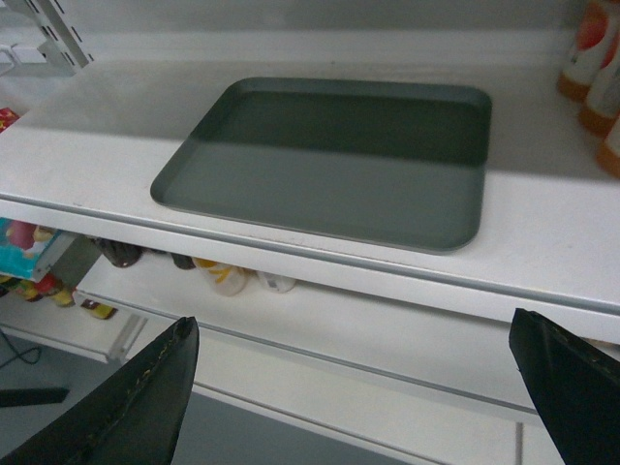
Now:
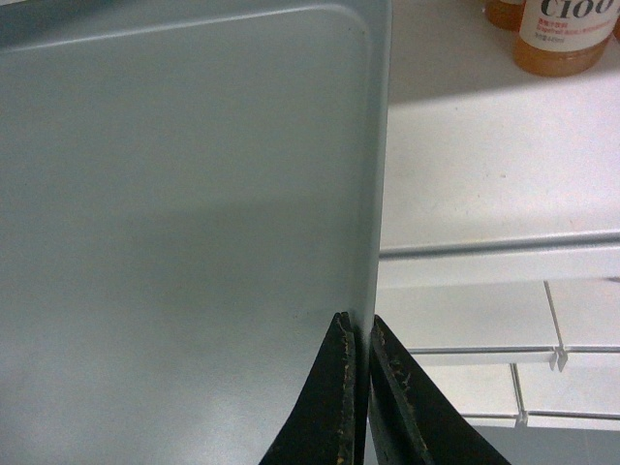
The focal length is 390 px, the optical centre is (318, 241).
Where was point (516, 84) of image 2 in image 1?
[594, 180]
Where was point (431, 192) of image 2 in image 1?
[509, 244]
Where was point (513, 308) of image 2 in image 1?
hidden
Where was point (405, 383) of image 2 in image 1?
on the gripper
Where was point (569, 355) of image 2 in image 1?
hidden
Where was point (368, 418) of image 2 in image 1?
on the gripper
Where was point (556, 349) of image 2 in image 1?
hidden
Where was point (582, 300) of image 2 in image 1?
hidden
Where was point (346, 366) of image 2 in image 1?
on the gripper
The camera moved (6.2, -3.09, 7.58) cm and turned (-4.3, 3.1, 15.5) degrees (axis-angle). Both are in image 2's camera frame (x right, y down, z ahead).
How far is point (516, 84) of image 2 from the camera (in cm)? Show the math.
Same point in image 1: (594, 180)
Lens distortion: small
Corrected for the turn = (594, 180) rotated by (4.3, -3.1, -15.5) degrees = (540, 84)
Disparity in x = 540 - 516 = 24 px
Pixels from centre = 540 - 318 = 222 px
Depth = (focal length * move right - pixels from centre * move ahead) / disparity = (390 * 6.2 - 222 * 7.58) / 24 = (2418 - 1682.76) / 24 = 735.24 / 24 = 30.6 cm
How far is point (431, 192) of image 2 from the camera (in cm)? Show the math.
Same point in image 1: (509, 244)
Lens distortion: small
Corrected for the turn = (509, 244) rotated by (4.3, -3.1, -15.5) degrees = (475, 168)
Disparity in x = 475 - 431 = 44 px
Pixels from centre = 475 - 318 = 157 px
Depth = (focal length * move right - pixels from centre * move ahead) / disparity = (390 * 6.2 - 157 * 7.58) / 44 = (2418 - 1190.06) / 44 = 1227.94 / 44 = 27.9 cm
